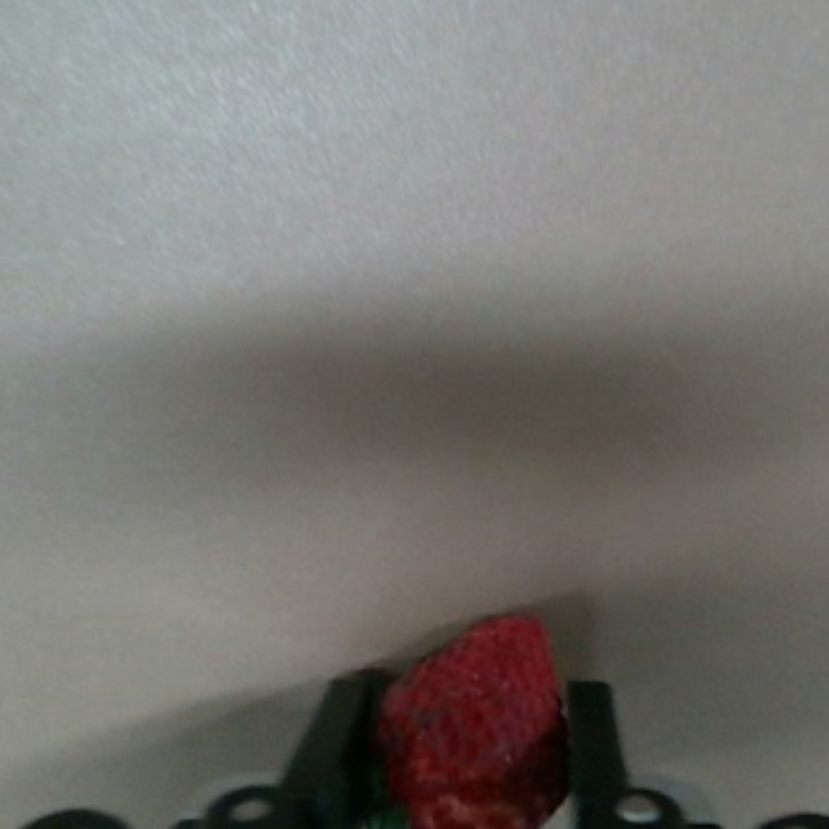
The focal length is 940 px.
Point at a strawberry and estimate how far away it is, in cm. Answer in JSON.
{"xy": [472, 723], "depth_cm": 13.6}
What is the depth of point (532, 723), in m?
0.14
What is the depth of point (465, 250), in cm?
14.3
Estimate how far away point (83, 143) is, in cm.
13.4
